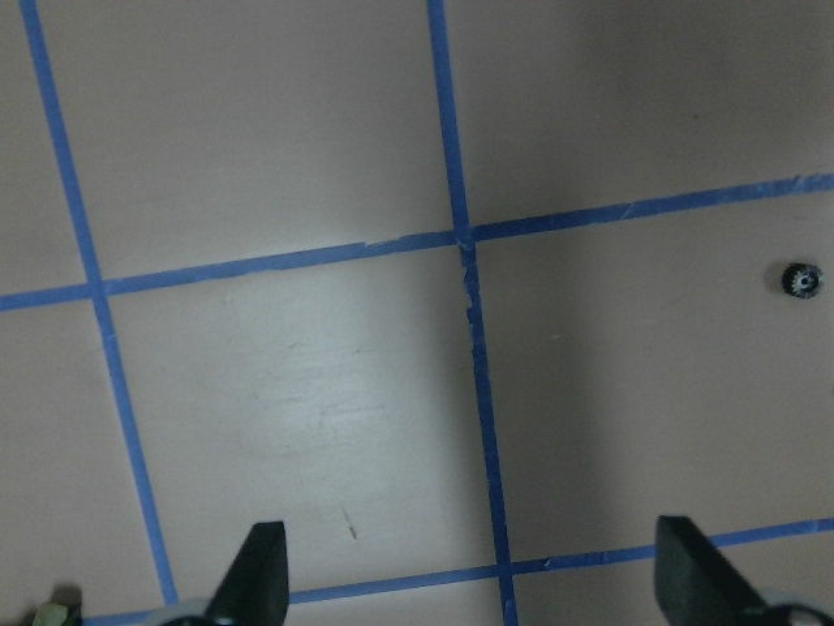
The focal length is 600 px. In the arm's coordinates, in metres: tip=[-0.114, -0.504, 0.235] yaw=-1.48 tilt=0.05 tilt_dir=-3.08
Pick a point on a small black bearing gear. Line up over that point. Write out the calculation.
Small black bearing gear: pixel (803, 279)
Where the gripper would land: (442, 342)
Gap right in the picture ≈ 0.231 m
Gap up in the picture ≈ 0.038 m
Picture right, in the arm's axes = (cos(yaw), sin(yaw)) = (cos(-1.48), sin(-1.48)) = (0.091, -0.996)
Picture up, in the arm's axes = (-sin(yaw), cos(yaw)) = (0.996, 0.091)
Move = gap right × picture right + gap up × picture up = 0.231 × (0.091, -0.996) + 0.038 × (0.996, 0.091) = (0.059, -0.227) m
New position = tip + move = (-0.114, -0.504) + (0.059, -0.227) = (-0.055, -0.731) m
Distance to move = √(0.059² + (-0.227)²) = 0.235 m
Lined up to begin with (within 0.02 m)? 0.235 ≥ 0.02, so no
